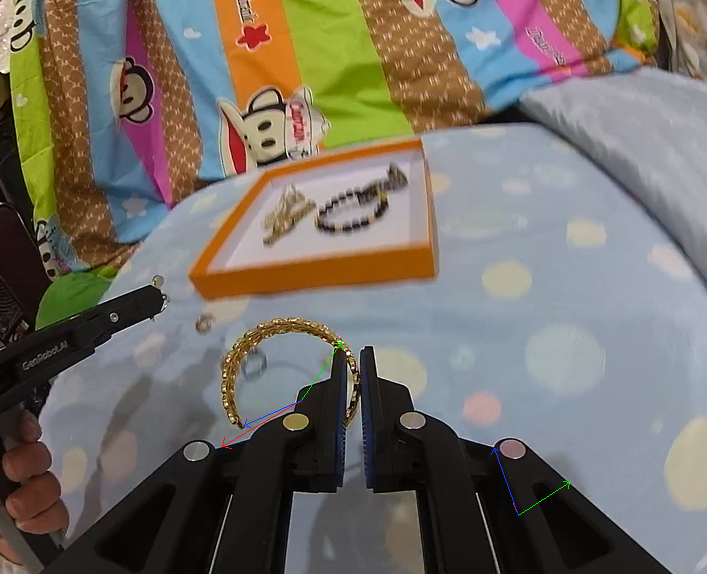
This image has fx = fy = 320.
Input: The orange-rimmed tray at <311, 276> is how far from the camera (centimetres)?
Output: 22.8
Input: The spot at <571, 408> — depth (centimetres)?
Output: 12.7
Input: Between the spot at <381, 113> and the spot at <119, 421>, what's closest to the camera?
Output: spot at <119, 421>
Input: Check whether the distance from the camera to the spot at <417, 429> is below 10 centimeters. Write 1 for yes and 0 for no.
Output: 1
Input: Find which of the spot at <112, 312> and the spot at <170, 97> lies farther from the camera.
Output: spot at <170, 97>
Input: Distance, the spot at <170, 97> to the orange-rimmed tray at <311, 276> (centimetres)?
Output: 66.3
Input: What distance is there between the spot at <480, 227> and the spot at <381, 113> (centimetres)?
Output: 36.6
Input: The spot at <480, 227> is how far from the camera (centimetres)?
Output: 24.3
